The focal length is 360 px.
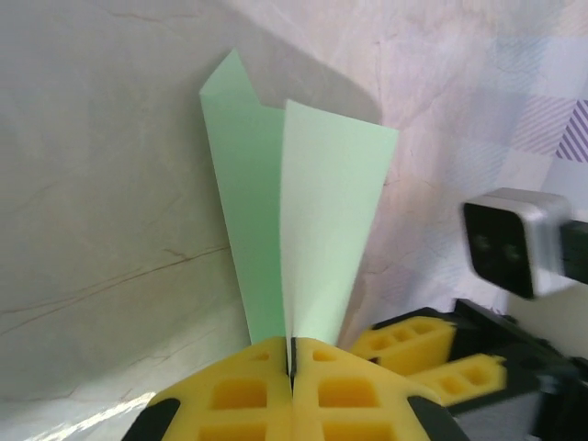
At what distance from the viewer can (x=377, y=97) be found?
0.13 metres

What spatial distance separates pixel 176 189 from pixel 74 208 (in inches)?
0.85

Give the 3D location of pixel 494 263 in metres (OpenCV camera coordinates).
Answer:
(0.097, 0.020, 0.169)

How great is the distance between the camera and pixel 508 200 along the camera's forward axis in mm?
156

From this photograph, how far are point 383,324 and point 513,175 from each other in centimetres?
25.1

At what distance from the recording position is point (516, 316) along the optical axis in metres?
0.18

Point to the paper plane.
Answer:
[308,220]

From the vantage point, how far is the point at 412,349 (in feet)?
0.54

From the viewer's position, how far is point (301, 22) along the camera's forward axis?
92mm

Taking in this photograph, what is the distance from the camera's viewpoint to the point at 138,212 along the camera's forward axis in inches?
3.06

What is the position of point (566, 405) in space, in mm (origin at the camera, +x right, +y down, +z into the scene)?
(104, 69, 134)

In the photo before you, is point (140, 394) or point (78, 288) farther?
point (140, 394)

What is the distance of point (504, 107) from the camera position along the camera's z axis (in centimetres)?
25.0

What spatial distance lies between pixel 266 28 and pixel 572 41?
15.34 inches

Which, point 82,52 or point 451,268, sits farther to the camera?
point 451,268

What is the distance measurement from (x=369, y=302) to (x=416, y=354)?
0.04m

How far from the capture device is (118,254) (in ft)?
0.26
